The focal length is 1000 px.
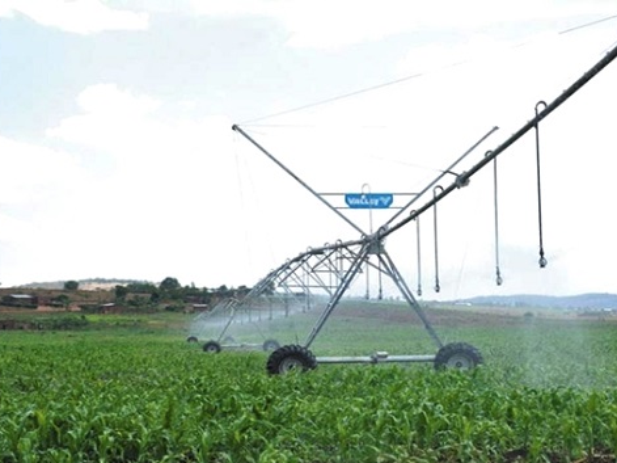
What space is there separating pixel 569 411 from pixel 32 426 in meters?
5.65

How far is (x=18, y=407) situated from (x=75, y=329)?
64357 mm

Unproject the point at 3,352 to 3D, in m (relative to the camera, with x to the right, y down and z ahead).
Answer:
(-11.39, 4.50, 37.66)

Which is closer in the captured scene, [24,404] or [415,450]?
[415,450]

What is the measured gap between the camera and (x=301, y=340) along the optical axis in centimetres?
4814

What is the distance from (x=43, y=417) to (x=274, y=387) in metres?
5.29

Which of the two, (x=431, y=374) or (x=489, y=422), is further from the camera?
(x=431, y=374)

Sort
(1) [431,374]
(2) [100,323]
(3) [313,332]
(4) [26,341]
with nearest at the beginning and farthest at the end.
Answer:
(1) [431,374], (3) [313,332], (4) [26,341], (2) [100,323]

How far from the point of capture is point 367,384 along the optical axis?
15.5m

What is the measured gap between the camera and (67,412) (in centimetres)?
1048

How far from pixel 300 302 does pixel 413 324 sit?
40.2 metres

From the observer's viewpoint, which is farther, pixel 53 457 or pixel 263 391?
pixel 263 391

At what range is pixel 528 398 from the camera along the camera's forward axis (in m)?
11.6

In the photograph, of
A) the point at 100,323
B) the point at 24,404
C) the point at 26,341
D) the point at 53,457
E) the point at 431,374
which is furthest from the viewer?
the point at 100,323

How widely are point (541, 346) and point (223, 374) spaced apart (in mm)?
13832

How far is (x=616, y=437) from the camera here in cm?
912

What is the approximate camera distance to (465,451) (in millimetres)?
9056

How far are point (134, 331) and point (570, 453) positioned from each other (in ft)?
213

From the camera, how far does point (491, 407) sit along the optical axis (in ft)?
35.6

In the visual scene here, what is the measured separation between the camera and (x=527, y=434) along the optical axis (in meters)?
9.63

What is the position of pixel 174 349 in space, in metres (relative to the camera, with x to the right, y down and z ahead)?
(-4.83, 4.27, 36.26)

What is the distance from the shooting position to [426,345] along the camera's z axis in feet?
120

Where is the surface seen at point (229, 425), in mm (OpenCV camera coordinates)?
(-762, 1882, 9706)
